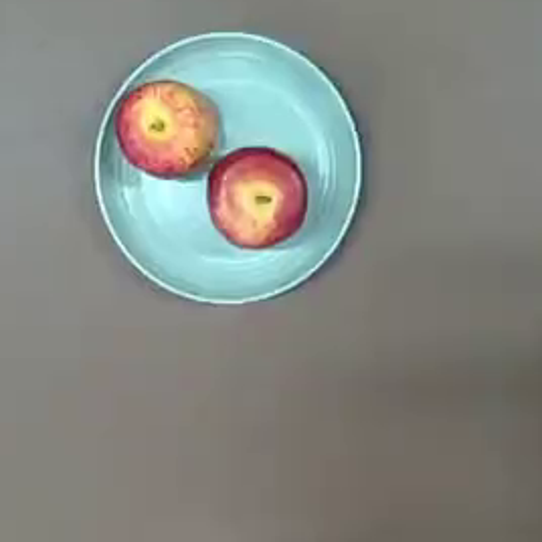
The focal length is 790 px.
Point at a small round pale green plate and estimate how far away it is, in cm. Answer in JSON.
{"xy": [276, 102], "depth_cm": 58.8}
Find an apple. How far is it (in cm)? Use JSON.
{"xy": [253, 185], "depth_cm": 54.7}
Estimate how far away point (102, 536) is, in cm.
66.7
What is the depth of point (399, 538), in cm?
65.5
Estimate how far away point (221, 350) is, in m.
0.63
